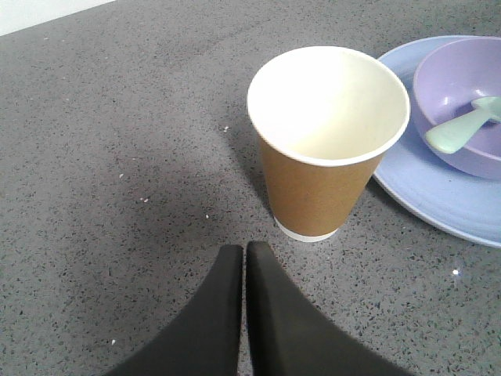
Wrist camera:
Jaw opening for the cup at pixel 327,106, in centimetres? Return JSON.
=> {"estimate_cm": 8.3}
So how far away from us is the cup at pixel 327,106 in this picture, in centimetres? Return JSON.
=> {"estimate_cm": 25.6}
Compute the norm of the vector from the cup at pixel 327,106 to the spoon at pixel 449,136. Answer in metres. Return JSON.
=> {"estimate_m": 0.083}
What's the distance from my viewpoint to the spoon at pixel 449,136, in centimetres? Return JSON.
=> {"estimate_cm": 25.6}
